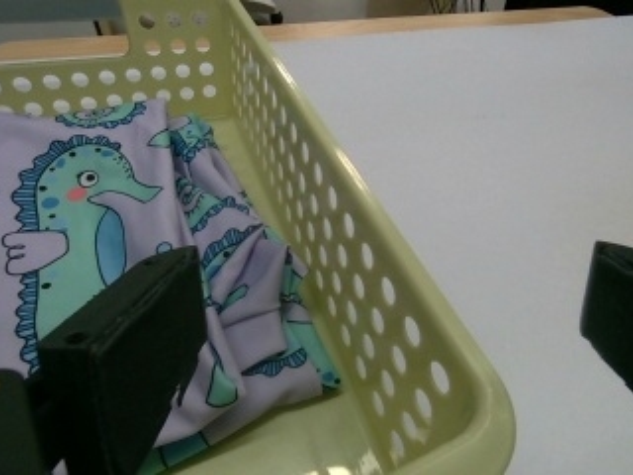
Prompt: Find the cloth. Give the pixel, then the depth in mm. If something is missing from the image, reply "n/a".
Response: [78, 198], 201mm

